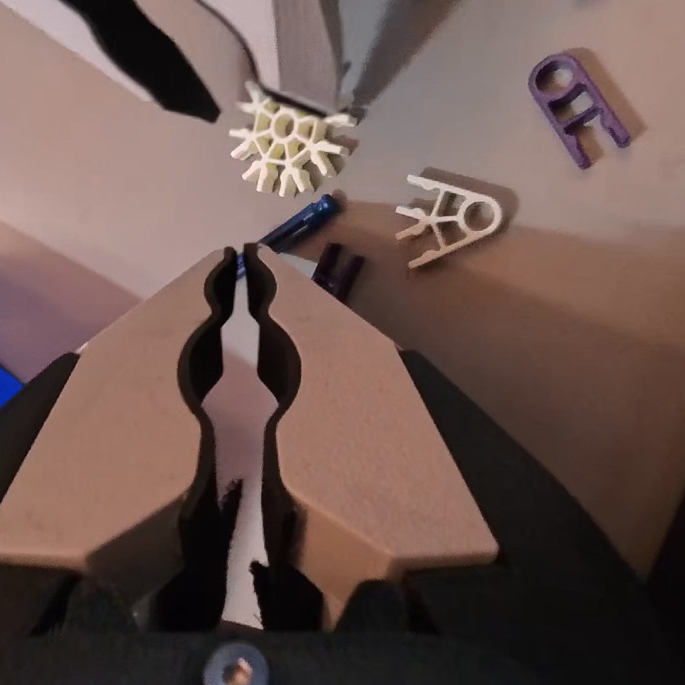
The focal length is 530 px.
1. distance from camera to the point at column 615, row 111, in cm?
about 11.8 cm
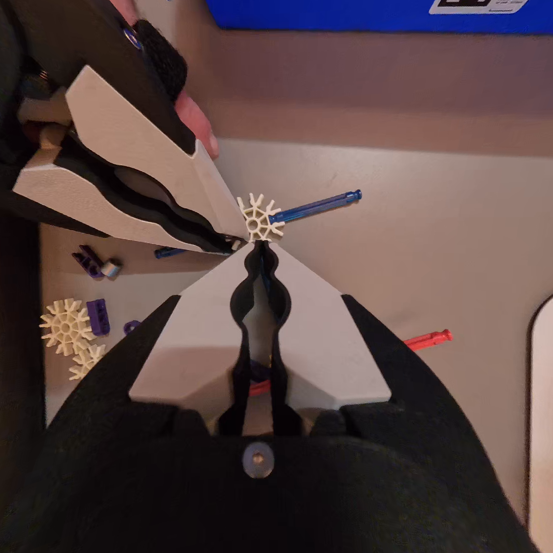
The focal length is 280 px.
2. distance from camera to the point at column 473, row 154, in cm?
about 15.9 cm
